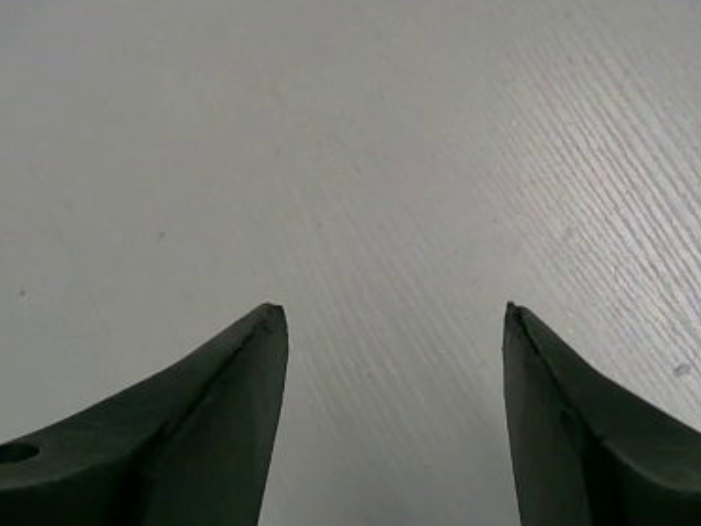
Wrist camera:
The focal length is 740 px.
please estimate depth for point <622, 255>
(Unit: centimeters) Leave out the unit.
27.1

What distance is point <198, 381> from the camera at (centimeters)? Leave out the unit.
10.4

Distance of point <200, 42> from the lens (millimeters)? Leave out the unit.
337

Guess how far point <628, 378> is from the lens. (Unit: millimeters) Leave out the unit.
264

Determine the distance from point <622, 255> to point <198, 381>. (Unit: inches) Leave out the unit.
8.2

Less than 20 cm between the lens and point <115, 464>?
yep

